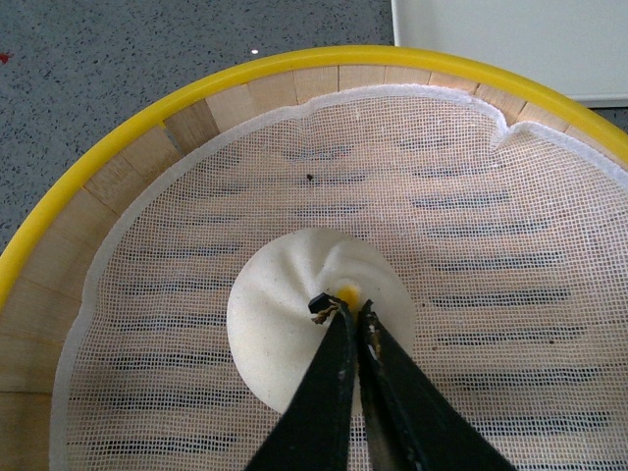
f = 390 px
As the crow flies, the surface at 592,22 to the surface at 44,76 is 33.8 cm.
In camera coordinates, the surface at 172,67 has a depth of 23.6 cm.
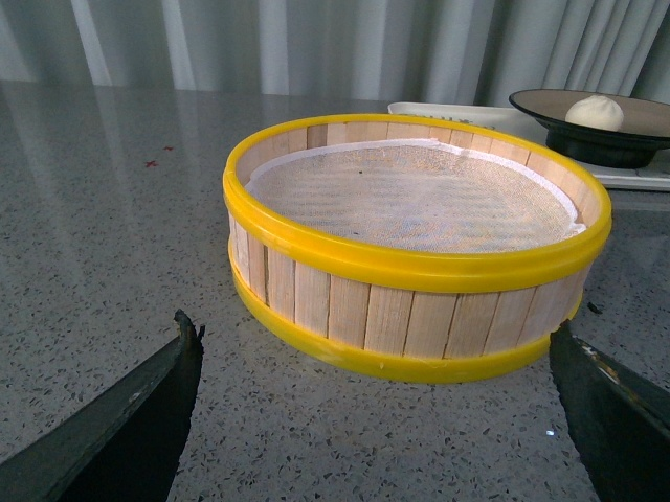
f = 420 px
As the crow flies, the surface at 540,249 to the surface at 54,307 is 24.5 cm.
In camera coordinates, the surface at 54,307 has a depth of 22.5 cm.
